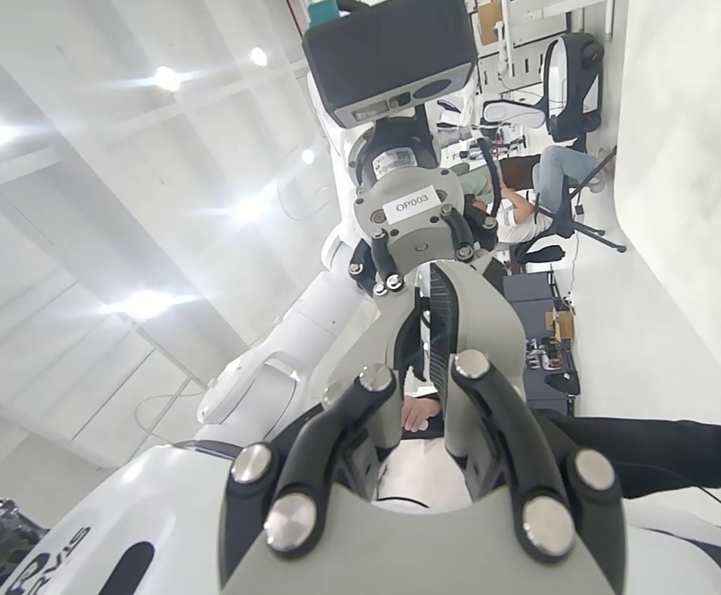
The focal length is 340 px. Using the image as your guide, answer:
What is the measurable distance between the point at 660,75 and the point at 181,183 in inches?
196.54

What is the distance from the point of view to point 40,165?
12.358 ft

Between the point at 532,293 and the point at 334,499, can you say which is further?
the point at 532,293

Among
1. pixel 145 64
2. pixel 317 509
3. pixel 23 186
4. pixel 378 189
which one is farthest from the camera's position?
pixel 145 64

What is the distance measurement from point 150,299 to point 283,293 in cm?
162.6

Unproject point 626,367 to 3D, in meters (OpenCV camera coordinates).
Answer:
(2.098, 0.555, 2.323)

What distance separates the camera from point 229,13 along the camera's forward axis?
15.929 ft

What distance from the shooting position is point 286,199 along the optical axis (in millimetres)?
5468

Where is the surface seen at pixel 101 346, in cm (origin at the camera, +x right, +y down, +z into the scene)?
(-269.2, 50.9, 423.4)

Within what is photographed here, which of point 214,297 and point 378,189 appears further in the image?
point 214,297

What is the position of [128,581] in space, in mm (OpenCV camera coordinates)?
(-178, 224, 316)

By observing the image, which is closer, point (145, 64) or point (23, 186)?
point (23, 186)

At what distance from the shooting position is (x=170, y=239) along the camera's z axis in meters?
4.349

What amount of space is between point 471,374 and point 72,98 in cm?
507.5

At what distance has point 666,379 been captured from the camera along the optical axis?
1.689 m

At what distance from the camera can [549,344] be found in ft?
14.041

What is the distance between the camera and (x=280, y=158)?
17.675 feet

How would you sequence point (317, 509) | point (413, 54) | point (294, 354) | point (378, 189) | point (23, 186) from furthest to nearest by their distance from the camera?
point (23, 186), point (294, 354), point (378, 189), point (413, 54), point (317, 509)

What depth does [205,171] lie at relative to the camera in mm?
4695

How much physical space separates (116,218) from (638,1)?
4.804 m

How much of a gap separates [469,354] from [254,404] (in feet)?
1.636

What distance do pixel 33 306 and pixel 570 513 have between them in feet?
16.062

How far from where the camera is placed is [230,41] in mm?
4877
